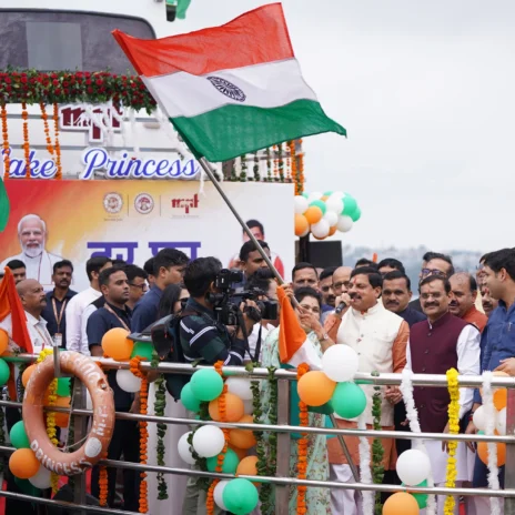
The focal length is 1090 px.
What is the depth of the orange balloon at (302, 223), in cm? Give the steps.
Opposite edges: (301, 213), (301, 236)
Actual size ≈ 30.8 cm
Size in the image = 236 − 213 = 23 px
Distance from the camera = focal length × actual size / size in the image = 1090 × 30.8 / 23 = 1459.7 cm
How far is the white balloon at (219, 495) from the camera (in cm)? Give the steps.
Opposite edges: (224, 479), (221, 509)
Actual size ≈ 17.8 cm
Size in the image = √((224 − 221)² + (509 − 479)²) = 30 px
Distance from the camera = focal length × actual size / size in the image = 1090 × 17.8 / 30 = 646.7 cm
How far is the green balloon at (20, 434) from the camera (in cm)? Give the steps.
Opposite edges: (19, 420), (27, 448)
Actual size ≈ 19.0 cm
Size in the image = √((27 − 19)² + (448 − 420)²) = 29 px
Distance from the camera = focal length × actual size / size in the image = 1090 × 19.0 / 29 = 714.1 cm
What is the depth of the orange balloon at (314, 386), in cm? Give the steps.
Opposite edges: (297, 388), (335, 388)
Actual size ≈ 21.3 cm
Size in the image = 335 − 297 = 38 px
Distance from the camera = focal length × actual size / size in the image = 1090 × 21.3 / 38 = 611.0 cm
